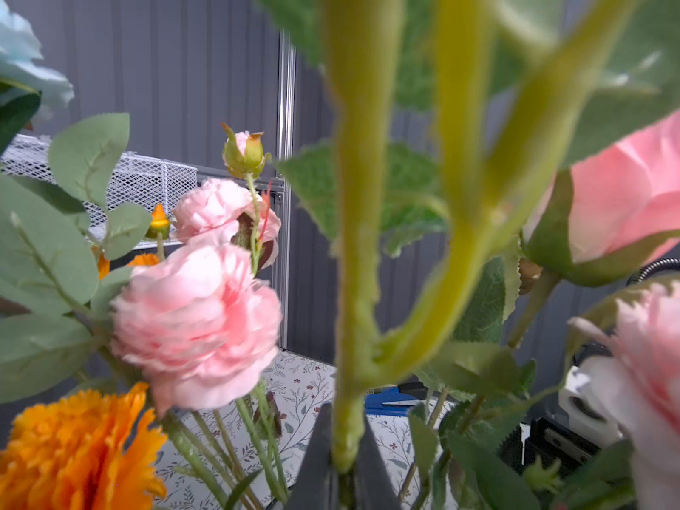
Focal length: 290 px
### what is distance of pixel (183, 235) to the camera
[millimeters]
Around 185 mm

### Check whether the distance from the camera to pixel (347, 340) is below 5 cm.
No

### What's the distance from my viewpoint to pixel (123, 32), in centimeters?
Around 41.8 cm

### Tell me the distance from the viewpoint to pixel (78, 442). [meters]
Around 0.089 m

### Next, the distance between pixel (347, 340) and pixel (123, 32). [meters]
Around 0.575 m

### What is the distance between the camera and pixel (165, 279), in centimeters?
Around 11.1 cm

